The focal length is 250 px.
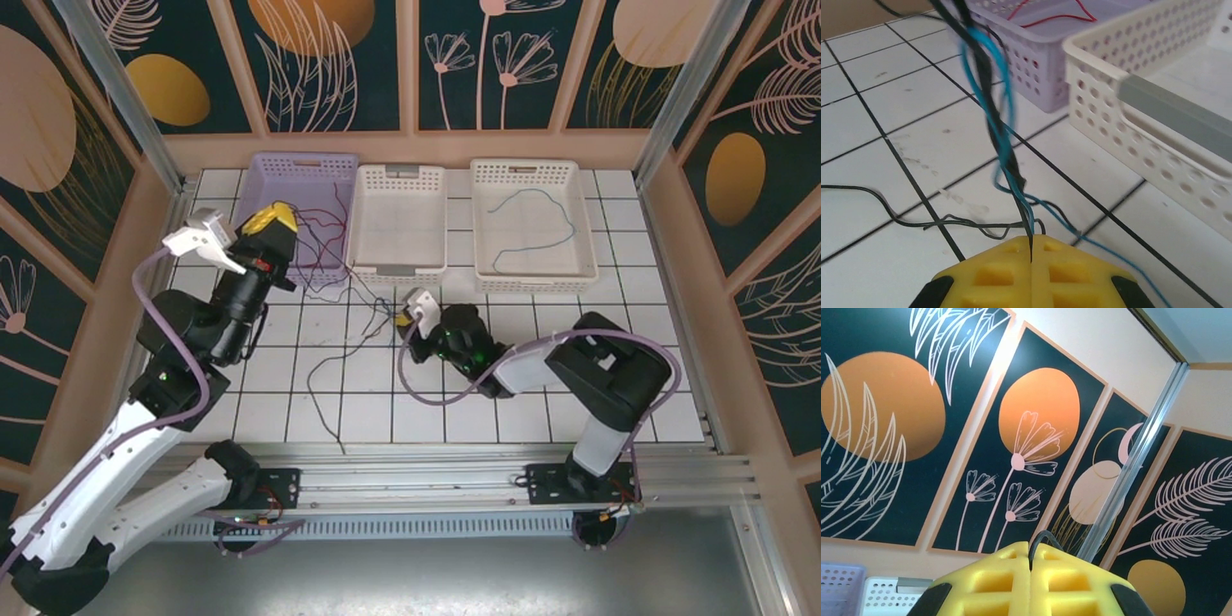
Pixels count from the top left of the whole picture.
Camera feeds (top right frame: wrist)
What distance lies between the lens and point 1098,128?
0.214 meters

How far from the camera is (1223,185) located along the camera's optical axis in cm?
14.6

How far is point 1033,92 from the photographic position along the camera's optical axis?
0.852ft

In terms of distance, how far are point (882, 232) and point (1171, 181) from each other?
21.1 cm

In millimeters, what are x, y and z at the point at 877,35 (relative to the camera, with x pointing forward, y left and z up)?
(422, 250, 205)

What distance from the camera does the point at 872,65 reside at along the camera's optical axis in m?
0.352

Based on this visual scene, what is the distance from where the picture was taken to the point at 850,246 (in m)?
0.177

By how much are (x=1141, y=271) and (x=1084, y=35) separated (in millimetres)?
175

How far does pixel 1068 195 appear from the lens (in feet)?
0.649

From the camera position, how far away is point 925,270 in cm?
16.4

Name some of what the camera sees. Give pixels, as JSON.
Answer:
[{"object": "cables", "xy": [1004, 138]}]

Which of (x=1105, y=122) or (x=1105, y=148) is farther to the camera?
(x=1105, y=148)

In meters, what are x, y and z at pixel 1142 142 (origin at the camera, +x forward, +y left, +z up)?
(0.180, -0.083, 0.010)

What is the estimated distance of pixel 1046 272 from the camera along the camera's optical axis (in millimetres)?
66

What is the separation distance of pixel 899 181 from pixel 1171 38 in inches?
12.71

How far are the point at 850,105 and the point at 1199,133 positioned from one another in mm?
336

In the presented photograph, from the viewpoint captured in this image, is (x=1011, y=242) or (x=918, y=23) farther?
(x=918, y=23)

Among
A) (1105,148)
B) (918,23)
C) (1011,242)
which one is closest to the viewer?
(1011,242)
